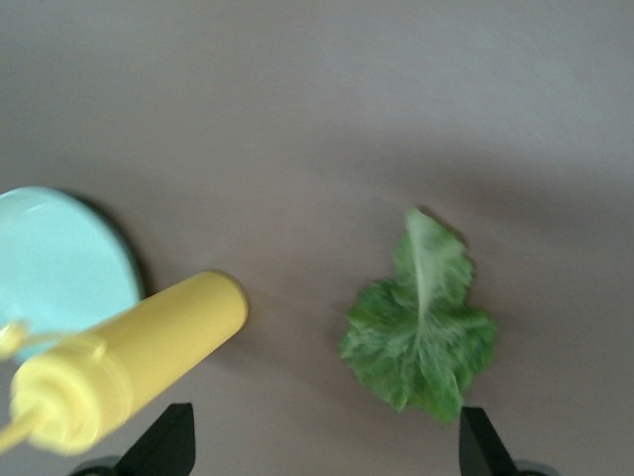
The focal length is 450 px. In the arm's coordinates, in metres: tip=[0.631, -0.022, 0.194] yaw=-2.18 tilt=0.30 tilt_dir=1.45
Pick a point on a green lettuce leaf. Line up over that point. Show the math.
Green lettuce leaf: at (417, 344)
Spot straight below the gripper: (408, 272)
Offset right in the image ≈ 0.007 m
Offset up in the image ≈ -0.057 m
Image right, in the arm's axes = (cos(yaw), sin(yaw)) = (cos(-2.18), sin(-2.18)) = (-0.572, -0.820)
Image up, in the arm's axes = (-sin(yaw), cos(yaw)) = (0.820, -0.572)
Move = offset right * image right + offset up * image up = 0.007 * (-0.572, -0.820) + (-0.057) * (0.820, -0.572) = (-0.051, 0.027) m
Goal = tip + move = (0.631, -0.022) + (-0.051, 0.027) = (0.580, 0.005) m
Length of the move = sqrt((-0.051)^2 + 0.027^2) = 0.058 m
Lined up already (within 0.02 m)? 0.058 >= 0.02, so no
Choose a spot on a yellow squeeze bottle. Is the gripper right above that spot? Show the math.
Yellow squeeze bottle: at (75, 391)
Spot straight below the gripper: (408, 272)
Offset right in the image ≈ -0.165 m
Offset up in the image ≈ -0.040 m
Image right, in the arm's axes = (cos(yaw), sin(yaw)) = (cos(-2.18), sin(-2.18)) = (-0.572, -0.820)
Image up, in the arm's axes = (-sin(yaw), cos(yaw)) = (0.820, -0.572)
Move = offset right * image right + offset up * image up = -0.165 * (-0.572, -0.820) + (-0.040) * (0.820, -0.572) = (0.062, 0.158) m
Goal = tip + move = (0.631, -0.022) + (0.062, 0.158) = (0.693, 0.136) m
Length of the move = sqrt(0.062^2 + 0.158^2) = 0.170 m
Lined up (within 0.02 m)? 0.170 >= 0.02, so no
